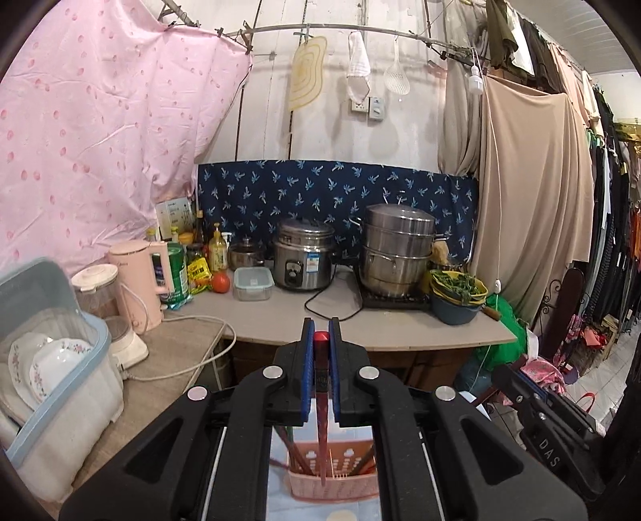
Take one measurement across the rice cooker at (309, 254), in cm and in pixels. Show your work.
Actual span ≈ 23.0 cm
Edges: (274, 252), (332, 256)
Apparent span = √((332 − 274)² + (256 − 252)²) = 58 px
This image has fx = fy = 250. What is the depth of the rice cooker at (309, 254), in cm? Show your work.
Depth = focal length × actual span / apparent span = 250 × 23.0 / 58 = 99.1 cm
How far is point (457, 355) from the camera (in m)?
0.86
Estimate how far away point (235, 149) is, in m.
1.16
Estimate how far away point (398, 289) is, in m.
0.89
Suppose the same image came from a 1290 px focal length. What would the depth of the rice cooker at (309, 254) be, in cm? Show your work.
Depth = focal length × actual span / apparent span = 1290 × 23.0 / 58 = 511.6 cm
